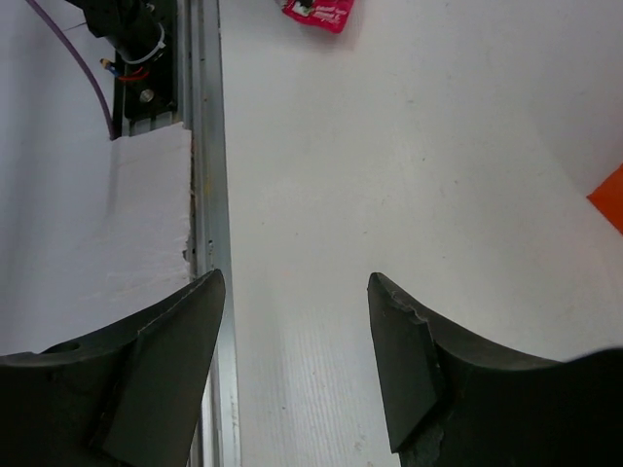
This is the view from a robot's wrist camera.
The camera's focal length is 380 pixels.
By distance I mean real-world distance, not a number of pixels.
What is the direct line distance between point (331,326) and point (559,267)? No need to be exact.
19 centimetres.
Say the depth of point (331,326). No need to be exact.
33 centimetres.
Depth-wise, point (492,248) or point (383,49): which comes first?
Point (492,248).
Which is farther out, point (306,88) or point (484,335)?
Point (306,88).
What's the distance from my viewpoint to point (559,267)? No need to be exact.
30 centimetres.
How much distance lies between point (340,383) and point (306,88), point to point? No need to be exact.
31 centimetres.
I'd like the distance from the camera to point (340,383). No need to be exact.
32 centimetres.
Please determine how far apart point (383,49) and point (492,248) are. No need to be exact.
24 centimetres.
